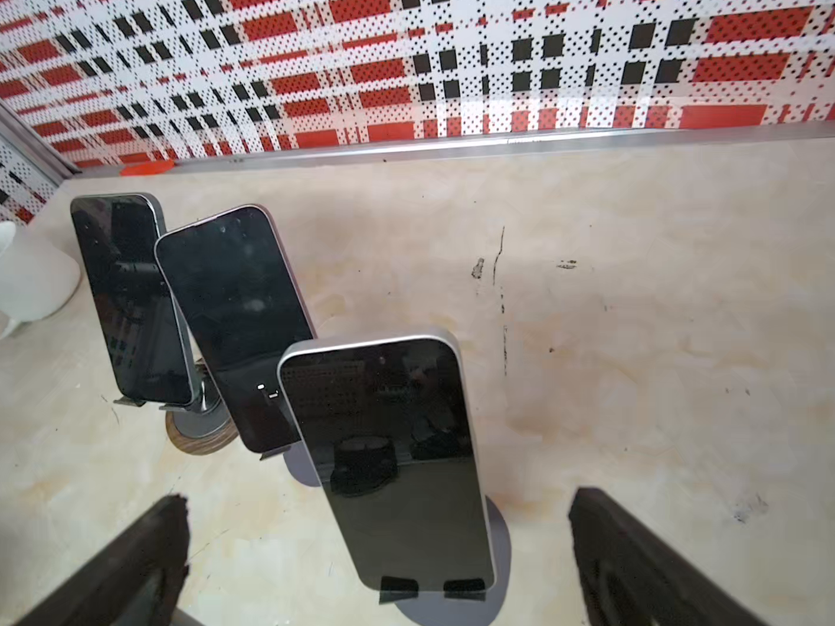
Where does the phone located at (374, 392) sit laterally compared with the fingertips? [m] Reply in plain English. Laterally, the phone located at (374, 392) lies away from the gripper tips by 0.002m to the left.
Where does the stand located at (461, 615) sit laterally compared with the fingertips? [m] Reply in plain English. To line the gripper up with the stand located at (461, 615), it needs to move 0.051m to the right.
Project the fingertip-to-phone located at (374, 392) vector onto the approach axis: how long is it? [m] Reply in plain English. Projected onto the approach axis, the distance from the fingertips to the phone located at (374, 392) comes to 0.059m.
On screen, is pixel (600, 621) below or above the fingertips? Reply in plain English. In the picture, pixel (600, 621) is below the fingertips.
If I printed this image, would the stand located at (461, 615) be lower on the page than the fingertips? Yes.
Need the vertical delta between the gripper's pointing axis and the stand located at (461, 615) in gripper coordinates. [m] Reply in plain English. For the arm to point straight at the stand located at (461, 615), its up/down shift in the gripper's own frame is 0.183m down.
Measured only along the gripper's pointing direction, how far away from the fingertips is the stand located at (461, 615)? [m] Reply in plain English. Along the tool axis, the stand located at (461, 615) sits beyond the tool tip by 0.076m.
